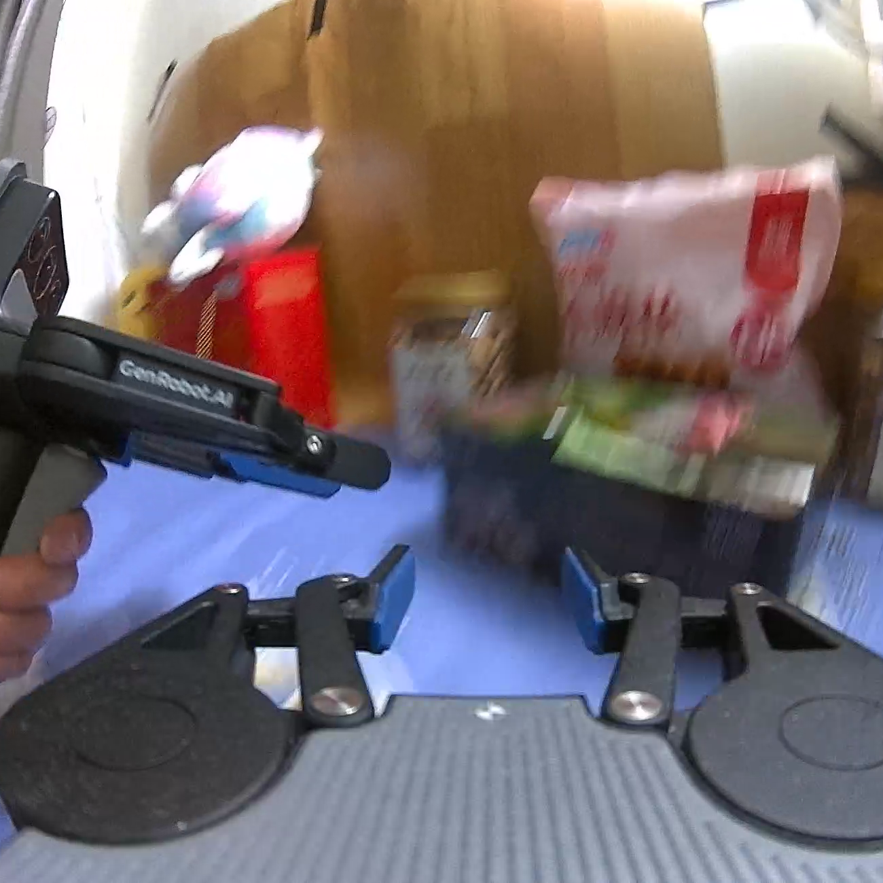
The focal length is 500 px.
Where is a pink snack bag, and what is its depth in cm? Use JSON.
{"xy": [682, 277], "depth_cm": 31.2}
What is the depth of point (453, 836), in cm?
3.6
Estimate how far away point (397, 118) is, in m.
0.416
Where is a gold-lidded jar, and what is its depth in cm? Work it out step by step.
Location: (452, 341)
Opposite edges: (390, 367), (512, 364)
Size in the image = √((512 − 390)² + (367 − 364)²) = 122 px
Physical size ≈ 9.9 cm
Depth = focal length × physical size / size in the image = 500 × 9.9 / 122 = 40.6 cm
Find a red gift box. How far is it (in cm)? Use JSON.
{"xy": [256, 317], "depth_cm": 41.4}
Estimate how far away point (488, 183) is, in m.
0.410
